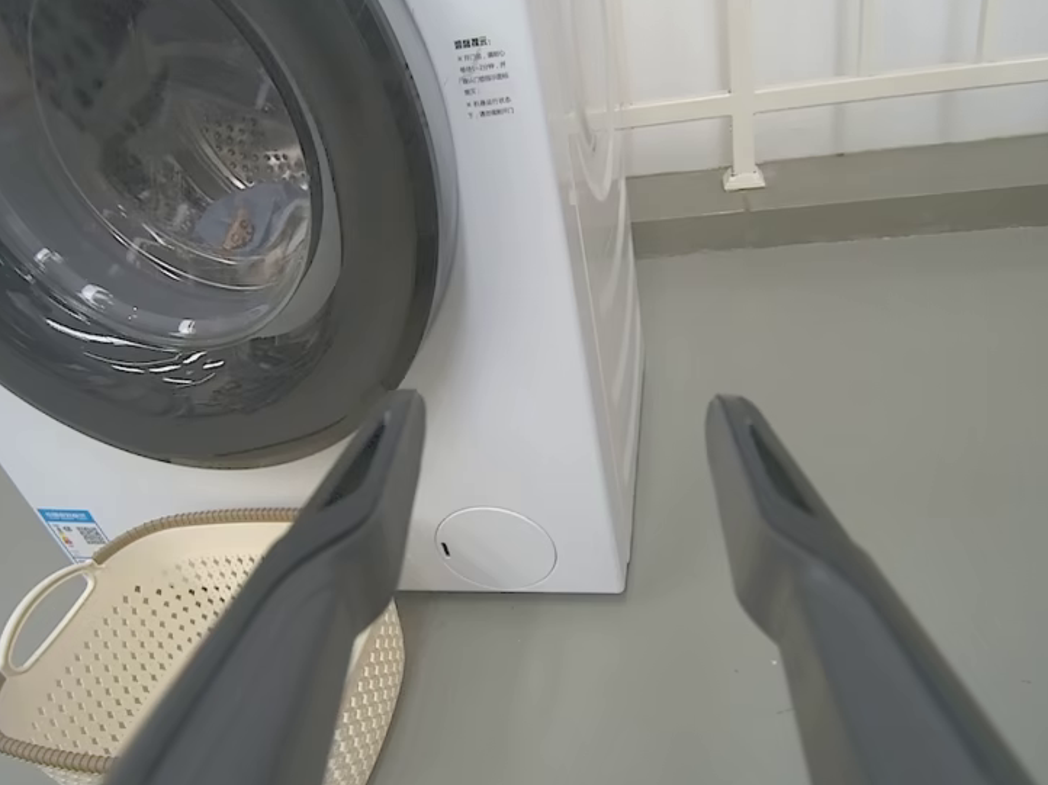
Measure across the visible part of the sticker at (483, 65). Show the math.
True span ≈ 4.5 cm
Edges: (479, 36), (490, 117)
Apparent span = √((490 - 479)² + (117 - 36)²) = 82 px
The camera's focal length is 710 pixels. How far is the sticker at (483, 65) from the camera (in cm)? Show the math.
Distance from the camera = focal length · true span / apparent span = 710 · 4.5 / 82 = 39.0 cm
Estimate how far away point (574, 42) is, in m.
0.52
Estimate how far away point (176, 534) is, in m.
0.62
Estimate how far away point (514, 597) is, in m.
0.64
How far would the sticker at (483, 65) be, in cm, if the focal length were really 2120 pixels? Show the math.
Distance from the camera = focal length · true span / apparent span = 2120 · 4.5 / 82 = 116.3 cm
